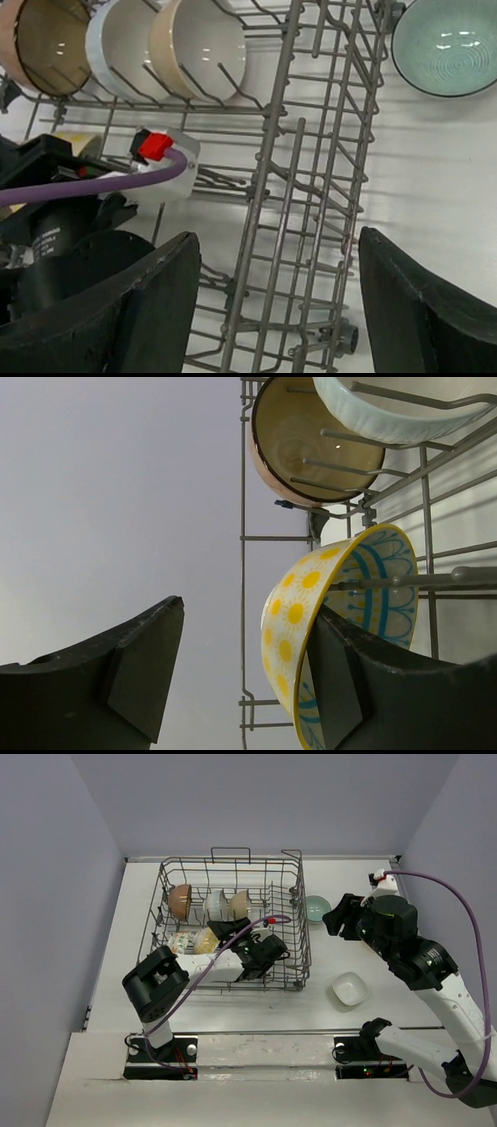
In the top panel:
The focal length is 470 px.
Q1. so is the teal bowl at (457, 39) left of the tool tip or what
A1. Nope

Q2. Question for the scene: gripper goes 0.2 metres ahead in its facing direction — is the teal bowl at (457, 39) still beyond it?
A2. Yep

